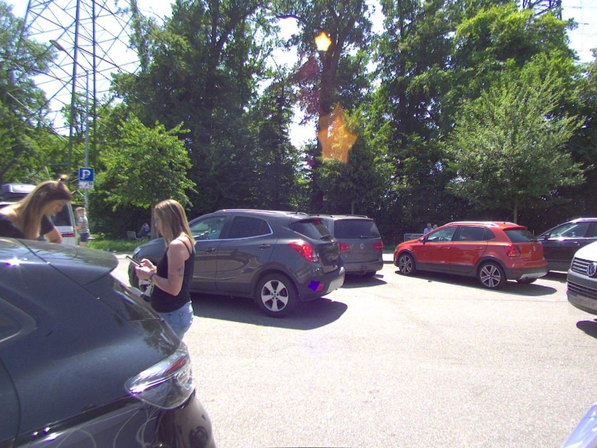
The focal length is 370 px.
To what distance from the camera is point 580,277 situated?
519cm

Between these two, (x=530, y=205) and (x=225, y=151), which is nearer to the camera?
(x=530, y=205)

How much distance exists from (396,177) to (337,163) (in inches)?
441

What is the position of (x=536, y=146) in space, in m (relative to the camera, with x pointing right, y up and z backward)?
(10.76, 3.38, -16.37)

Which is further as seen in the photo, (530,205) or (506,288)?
(530,205)

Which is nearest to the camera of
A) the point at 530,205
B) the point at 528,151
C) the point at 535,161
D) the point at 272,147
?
the point at 528,151

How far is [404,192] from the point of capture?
24.3m

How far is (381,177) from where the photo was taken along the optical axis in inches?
692

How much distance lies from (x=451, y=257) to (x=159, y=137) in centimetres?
1495

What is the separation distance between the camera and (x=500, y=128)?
18667 mm

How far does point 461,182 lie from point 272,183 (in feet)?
46.1

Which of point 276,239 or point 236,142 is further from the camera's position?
point 236,142

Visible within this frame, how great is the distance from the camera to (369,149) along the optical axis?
1757 cm

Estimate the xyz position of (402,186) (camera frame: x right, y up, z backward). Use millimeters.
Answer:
(6856, 2356, -24219)

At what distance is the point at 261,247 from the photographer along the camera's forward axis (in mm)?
5916

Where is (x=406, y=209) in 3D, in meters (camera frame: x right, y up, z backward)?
(7.46, 0.96, -25.41)

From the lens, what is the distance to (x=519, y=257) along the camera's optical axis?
7.91m

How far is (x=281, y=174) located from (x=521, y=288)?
70.4 ft

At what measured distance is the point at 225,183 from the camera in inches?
1046

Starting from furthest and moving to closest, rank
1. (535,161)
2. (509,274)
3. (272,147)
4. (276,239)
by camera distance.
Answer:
(272,147) > (535,161) > (509,274) > (276,239)

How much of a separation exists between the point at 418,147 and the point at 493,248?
18471 mm

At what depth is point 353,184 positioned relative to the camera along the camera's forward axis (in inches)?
690

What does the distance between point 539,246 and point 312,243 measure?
5649 mm
